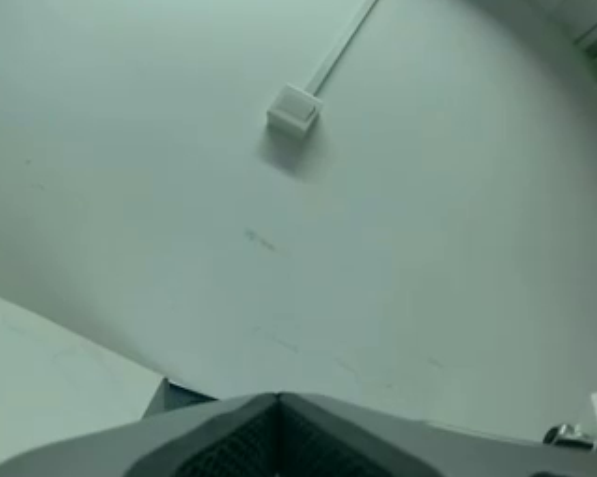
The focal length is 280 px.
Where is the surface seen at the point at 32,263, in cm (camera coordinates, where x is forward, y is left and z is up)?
(45.1, 56.4, -4.4)

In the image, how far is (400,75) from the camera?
2.110 feet

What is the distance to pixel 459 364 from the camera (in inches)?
21.68

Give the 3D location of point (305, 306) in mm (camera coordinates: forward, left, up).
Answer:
(523, -13, -129)

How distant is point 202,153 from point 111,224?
23.4 centimetres

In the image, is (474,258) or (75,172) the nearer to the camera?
(75,172)

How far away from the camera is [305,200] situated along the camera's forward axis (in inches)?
21.86

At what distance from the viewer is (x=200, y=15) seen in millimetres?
594

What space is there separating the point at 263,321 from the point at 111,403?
292 mm

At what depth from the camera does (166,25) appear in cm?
57.8

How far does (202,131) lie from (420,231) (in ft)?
1.654

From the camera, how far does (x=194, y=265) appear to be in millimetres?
505

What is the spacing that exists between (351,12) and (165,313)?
2.873 feet

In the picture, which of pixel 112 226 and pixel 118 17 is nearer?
pixel 112 226

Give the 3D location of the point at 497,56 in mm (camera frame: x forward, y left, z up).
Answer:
(727, -637, 585)

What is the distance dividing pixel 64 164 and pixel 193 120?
0.307 m

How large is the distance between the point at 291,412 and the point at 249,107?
1.964 ft

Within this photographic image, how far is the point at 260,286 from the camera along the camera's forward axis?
1.695 ft

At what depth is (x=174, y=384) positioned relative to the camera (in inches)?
12.43

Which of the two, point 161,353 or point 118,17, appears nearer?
point 161,353

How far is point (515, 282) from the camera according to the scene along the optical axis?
1.981 ft
